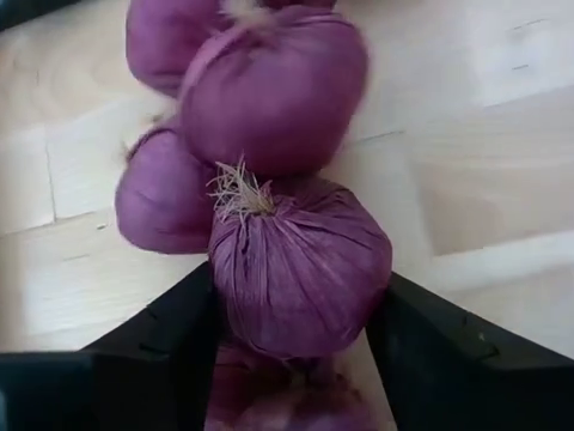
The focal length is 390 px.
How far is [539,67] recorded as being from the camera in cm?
15.4

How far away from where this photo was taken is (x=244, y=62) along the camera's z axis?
0.323 ft

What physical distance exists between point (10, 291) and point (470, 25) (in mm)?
221

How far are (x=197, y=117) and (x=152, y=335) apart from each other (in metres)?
0.058

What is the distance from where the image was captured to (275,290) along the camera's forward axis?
0.276 feet

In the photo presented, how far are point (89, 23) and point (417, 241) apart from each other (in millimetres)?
179

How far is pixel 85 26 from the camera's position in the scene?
0.178 meters

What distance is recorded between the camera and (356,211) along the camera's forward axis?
0.098 m

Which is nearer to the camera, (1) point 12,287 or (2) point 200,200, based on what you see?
(2) point 200,200

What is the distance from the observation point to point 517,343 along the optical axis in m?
0.066

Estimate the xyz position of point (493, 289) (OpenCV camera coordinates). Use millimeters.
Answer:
(74, 27, 144)

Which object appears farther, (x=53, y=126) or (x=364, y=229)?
(x=53, y=126)

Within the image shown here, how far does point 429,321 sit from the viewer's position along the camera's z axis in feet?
0.242

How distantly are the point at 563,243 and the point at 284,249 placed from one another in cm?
11.5

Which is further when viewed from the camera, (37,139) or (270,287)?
(37,139)

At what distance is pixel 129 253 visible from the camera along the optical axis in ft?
0.518

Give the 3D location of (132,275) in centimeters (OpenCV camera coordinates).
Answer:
(-6.5, 2.5, 15.7)

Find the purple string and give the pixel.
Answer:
(282, 228)
